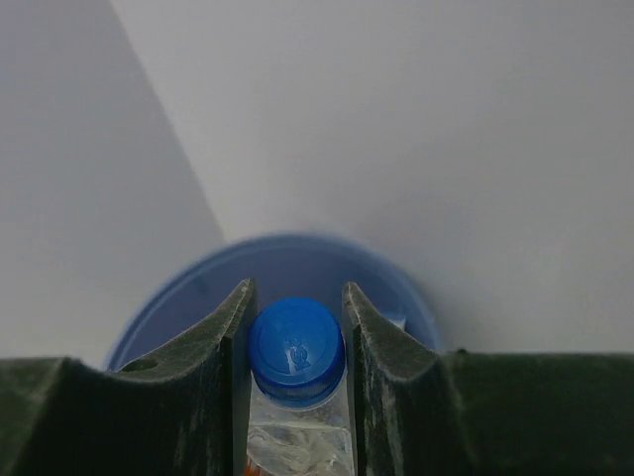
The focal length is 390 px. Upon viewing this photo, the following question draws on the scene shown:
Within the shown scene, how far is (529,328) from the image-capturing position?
262 mm

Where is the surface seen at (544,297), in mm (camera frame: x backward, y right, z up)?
(-241, 140, -36)

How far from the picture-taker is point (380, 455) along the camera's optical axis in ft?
0.235

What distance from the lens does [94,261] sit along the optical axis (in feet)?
1.449

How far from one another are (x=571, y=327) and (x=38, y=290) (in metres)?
0.486

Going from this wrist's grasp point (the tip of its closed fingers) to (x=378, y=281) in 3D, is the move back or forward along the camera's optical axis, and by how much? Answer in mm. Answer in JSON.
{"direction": "forward", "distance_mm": 155}

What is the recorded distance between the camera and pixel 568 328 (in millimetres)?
243

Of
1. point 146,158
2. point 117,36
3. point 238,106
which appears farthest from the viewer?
point 146,158

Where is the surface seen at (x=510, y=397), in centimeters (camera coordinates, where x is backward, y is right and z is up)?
(-3.2, 1.6, -1.3)

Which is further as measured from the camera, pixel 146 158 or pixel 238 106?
pixel 146 158

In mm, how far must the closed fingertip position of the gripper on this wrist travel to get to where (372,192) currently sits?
151

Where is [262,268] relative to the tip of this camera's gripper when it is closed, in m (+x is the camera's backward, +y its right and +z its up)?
(-0.199, -0.046, -0.005)

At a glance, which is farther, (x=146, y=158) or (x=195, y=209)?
(x=195, y=209)

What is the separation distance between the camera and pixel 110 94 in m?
0.382

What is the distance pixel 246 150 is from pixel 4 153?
8.35 inches

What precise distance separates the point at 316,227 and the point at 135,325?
17.3 centimetres

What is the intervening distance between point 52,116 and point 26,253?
0.456 ft

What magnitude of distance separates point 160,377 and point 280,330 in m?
0.064

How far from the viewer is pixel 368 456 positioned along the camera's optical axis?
88 mm

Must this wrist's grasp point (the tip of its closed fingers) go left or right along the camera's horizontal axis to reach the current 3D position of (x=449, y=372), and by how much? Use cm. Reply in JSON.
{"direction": "right", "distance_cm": 1.9}

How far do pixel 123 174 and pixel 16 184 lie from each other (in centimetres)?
9.8

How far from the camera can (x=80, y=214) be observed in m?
0.410

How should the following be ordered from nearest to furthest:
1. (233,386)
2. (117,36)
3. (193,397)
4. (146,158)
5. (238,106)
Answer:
1. (193,397)
2. (233,386)
3. (238,106)
4. (117,36)
5. (146,158)

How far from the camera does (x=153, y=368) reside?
0.072 meters

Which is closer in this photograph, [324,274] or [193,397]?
[193,397]

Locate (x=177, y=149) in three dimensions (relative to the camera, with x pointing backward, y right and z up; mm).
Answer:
(-450, -166, 107)

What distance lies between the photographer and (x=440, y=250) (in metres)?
0.273
